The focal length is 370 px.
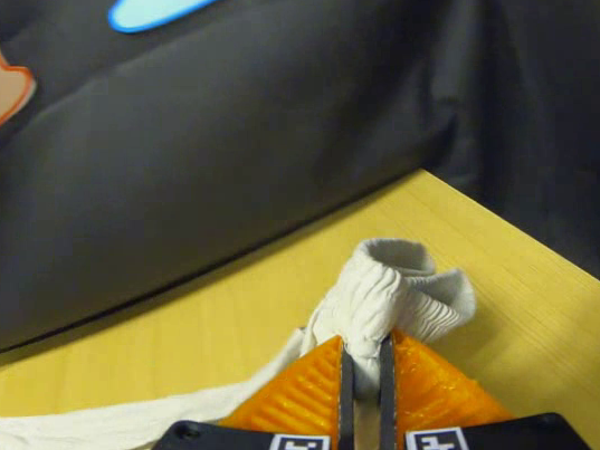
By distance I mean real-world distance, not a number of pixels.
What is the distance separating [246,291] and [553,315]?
1.325 ft

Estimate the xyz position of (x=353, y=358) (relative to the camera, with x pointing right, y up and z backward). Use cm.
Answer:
(1.9, -6.1, -13.2)

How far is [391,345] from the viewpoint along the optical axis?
0.134m

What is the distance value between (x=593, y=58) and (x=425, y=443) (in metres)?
0.633

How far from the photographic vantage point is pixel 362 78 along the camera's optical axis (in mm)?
471

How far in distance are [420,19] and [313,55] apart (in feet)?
0.692

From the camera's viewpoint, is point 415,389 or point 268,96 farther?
point 268,96

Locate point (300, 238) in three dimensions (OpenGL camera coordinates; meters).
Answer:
(0.000, -0.025, -0.572)

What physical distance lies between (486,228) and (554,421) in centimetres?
41.8

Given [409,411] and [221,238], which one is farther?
[221,238]

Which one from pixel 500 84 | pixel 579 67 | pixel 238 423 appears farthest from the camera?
pixel 500 84

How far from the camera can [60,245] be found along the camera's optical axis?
0.420m

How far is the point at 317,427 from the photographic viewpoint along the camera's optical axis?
0.087 m

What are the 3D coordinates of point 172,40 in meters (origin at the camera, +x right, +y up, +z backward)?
(-0.166, 0.243, -0.362)

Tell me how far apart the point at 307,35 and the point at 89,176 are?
13.95 inches

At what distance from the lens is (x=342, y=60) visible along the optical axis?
0.445 m

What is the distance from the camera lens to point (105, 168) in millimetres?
401

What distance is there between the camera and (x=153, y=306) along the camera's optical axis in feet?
1.842

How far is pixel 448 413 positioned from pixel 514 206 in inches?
27.40

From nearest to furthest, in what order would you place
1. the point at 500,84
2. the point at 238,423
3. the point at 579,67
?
the point at 238,423
the point at 579,67
the point at 500,84

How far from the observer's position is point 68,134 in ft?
1.198

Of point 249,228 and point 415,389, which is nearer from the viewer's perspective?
point 415,389

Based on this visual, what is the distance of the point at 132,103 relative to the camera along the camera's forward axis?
38.0cm
